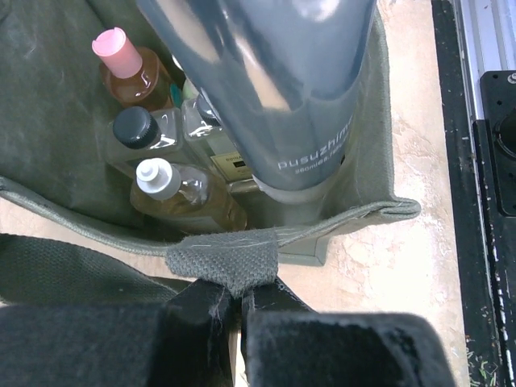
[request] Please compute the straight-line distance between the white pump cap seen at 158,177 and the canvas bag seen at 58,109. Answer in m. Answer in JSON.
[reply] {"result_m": 0.109}
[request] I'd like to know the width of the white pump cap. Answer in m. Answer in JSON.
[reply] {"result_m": 0.036}
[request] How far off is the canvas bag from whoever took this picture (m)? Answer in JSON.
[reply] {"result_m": 0.259}
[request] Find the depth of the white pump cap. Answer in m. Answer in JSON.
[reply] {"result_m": 0.240}
